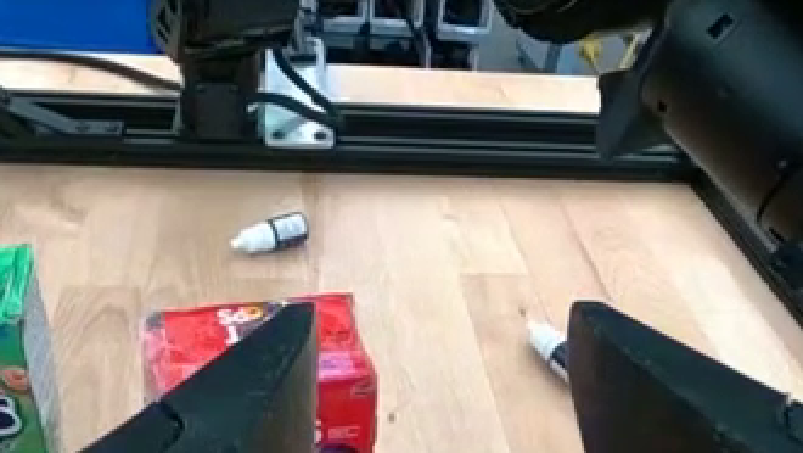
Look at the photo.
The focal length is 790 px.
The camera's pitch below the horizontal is 36 deg.
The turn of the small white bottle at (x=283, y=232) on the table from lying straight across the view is 24 deg.
